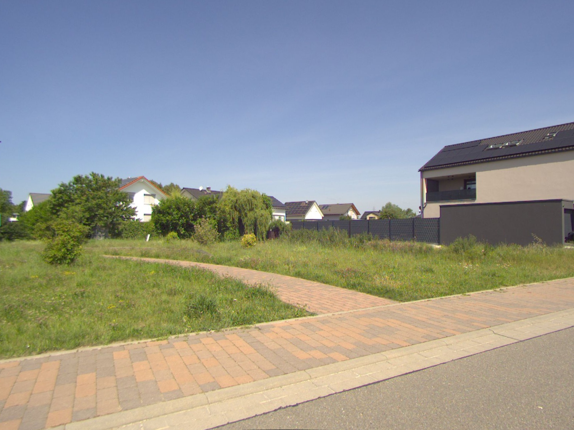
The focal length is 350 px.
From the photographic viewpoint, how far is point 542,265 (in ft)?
36.0

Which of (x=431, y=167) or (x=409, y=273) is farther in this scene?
(x=431, y=167)

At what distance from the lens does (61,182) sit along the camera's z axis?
106 ft

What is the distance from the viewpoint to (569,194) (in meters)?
24.7

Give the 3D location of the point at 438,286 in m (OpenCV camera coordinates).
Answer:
(3.20, 1.46, 7.46)

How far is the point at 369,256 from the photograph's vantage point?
12502mm

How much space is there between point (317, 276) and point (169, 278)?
3722 mm

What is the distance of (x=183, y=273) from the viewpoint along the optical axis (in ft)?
28.9

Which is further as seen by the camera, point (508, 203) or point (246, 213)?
point (246, 213)

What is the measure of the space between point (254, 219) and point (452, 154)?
2295 cm

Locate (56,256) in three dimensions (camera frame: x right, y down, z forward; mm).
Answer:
(-7286, 1263, 11118)

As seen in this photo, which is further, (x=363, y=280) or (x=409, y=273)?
(x=409, y=273)

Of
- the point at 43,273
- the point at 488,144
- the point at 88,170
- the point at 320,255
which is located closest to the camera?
the point at 43,273

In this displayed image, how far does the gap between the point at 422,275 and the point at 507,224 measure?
21375mm

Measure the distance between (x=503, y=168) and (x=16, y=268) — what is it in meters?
31.1

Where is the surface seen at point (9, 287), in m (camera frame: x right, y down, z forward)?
(-5.67, 1.42, 7.18)

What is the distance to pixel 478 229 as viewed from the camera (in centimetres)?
2700

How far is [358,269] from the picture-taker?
893 cm

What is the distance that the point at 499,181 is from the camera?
92.5ft

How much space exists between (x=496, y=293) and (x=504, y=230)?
21828 mm

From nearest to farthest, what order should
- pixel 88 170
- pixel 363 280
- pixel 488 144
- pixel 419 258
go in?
pixel 363 280 → pixel 419 258 → pixel 488 144 → pixel 88 170

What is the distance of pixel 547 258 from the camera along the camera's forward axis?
12075mm

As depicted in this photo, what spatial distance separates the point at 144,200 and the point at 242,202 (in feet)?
56.7
